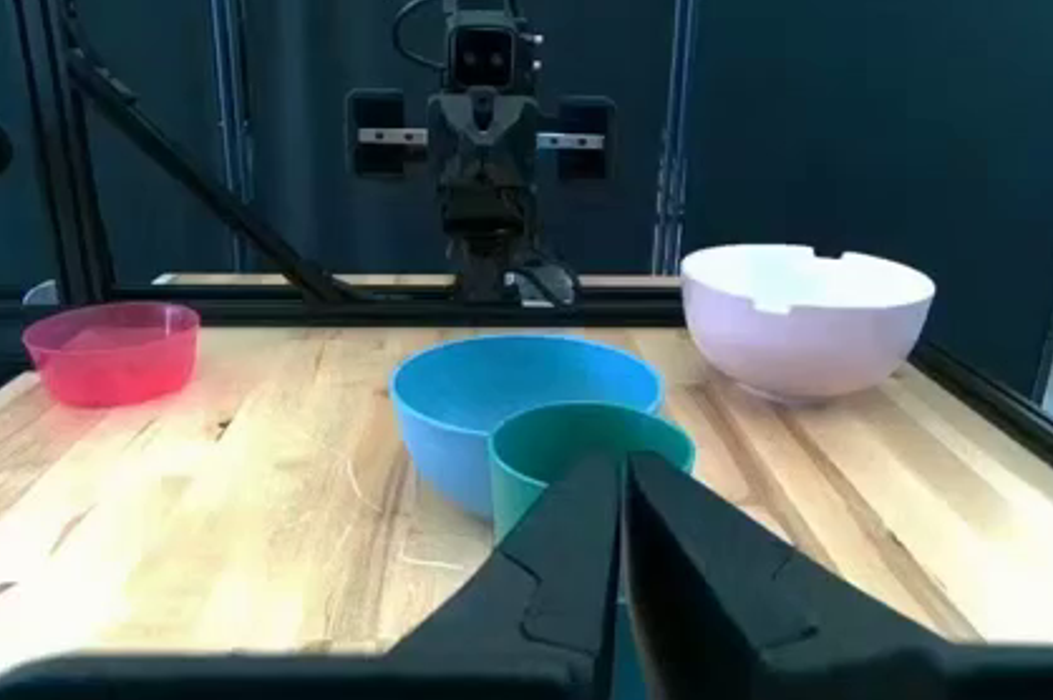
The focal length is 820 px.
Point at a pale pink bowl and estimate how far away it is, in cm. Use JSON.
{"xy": [804, 323], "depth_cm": 53.2}
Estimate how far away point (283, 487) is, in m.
0.473
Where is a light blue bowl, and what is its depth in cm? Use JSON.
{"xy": [479, 378], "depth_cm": 48.6}
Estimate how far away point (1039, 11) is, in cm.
104.2
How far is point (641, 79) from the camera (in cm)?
112.1
